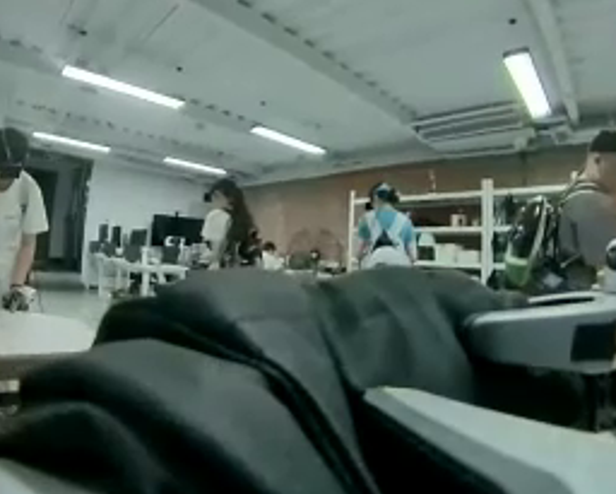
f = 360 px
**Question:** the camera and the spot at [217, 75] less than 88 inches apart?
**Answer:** no

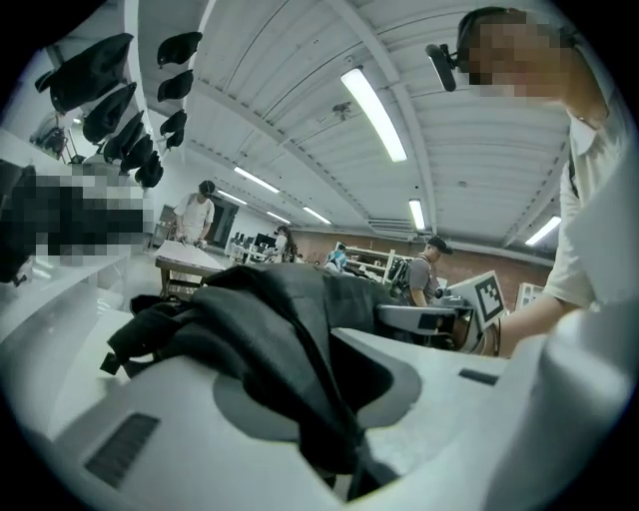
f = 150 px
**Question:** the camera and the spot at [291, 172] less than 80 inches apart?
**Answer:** no

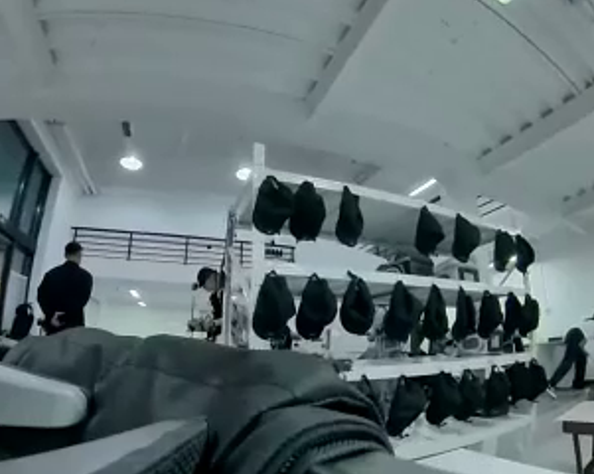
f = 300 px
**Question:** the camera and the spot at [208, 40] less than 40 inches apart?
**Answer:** no

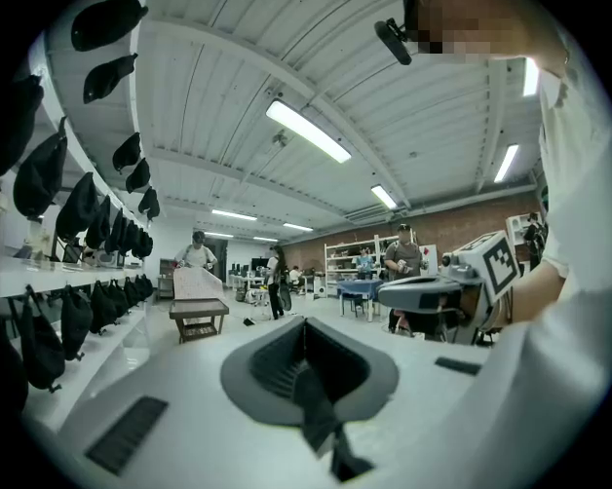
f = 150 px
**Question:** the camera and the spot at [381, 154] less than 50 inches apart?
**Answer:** no

